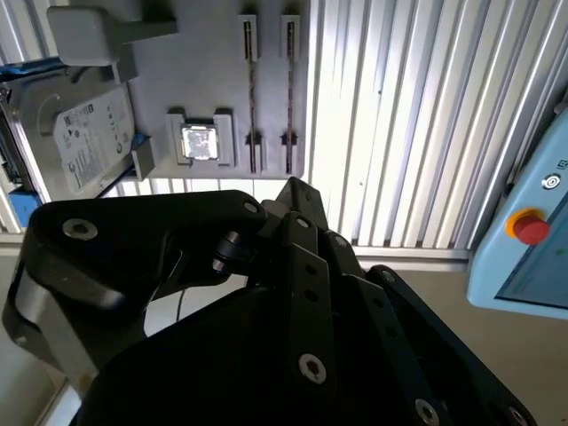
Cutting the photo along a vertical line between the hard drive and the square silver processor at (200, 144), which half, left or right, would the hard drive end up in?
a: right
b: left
b
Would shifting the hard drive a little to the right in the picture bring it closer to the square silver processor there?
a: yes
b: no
a
